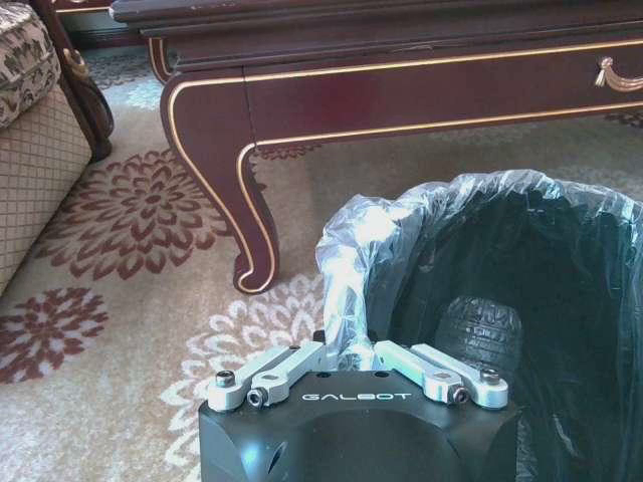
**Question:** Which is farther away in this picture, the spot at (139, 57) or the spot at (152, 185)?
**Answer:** spot at (139, 57)

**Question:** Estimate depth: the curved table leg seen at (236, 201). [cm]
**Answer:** 64.7

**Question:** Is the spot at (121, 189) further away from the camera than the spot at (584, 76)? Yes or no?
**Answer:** yes

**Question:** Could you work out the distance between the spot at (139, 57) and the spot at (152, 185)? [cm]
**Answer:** 139.0

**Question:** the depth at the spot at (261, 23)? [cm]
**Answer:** 46.3

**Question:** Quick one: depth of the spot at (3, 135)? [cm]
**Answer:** 80.0

